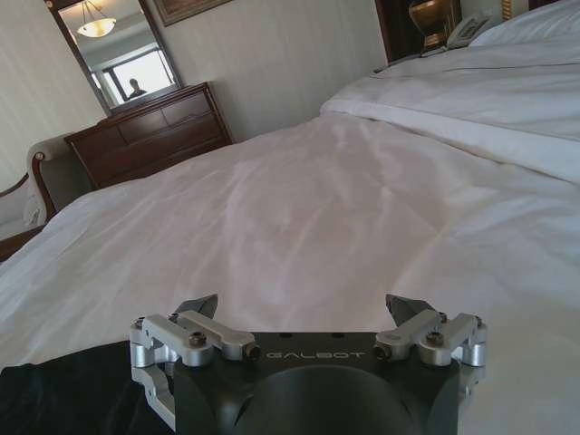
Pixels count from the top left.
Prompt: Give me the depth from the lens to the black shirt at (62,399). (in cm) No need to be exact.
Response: about 35cm

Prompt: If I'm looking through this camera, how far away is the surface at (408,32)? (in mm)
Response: about 2965mm

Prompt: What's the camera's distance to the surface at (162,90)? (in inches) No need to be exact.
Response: about 118in

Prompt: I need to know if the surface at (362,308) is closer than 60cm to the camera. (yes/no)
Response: yes

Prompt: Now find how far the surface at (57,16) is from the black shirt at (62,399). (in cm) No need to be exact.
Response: about 332cm

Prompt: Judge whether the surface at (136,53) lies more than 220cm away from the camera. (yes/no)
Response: yes

